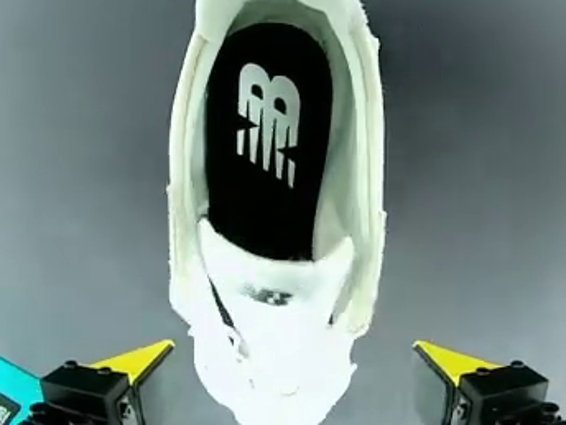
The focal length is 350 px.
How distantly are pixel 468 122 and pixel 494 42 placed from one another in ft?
0.193

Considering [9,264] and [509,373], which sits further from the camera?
[9,264]

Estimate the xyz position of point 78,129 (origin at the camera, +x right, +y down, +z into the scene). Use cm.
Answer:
(-14.7, -5.9, 21.3)

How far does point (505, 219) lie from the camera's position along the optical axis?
20.6 cm

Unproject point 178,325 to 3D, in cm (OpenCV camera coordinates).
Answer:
(-8.2, 8.8, 25.4)

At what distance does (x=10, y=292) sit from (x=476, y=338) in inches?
17.29

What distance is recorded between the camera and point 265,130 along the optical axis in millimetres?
163

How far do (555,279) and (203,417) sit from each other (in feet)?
1.118

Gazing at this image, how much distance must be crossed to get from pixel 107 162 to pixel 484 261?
0.274 m

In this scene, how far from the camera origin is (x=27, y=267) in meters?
0.256

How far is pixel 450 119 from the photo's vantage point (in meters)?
0.191

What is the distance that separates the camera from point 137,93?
0.202 m

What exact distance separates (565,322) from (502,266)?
112mm

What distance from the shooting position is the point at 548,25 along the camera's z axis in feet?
0.528

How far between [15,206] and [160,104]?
17.2cm

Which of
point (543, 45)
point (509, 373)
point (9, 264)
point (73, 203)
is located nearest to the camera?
point (509, 373)

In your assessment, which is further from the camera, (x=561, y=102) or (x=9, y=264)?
(x=9, y=264)

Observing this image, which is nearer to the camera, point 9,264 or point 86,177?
point 86,177

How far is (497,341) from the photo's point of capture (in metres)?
0.237

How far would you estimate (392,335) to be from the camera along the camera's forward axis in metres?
0.241

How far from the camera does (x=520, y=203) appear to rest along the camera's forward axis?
0.662ft

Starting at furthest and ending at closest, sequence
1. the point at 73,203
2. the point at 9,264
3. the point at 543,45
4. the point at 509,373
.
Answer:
1. the point at 9,264
2. the point at 73,203
3. the point at 543,45
4. the point at 509,373

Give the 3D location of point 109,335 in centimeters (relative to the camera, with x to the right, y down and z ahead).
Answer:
(-15.4, 10.7, 26.7)
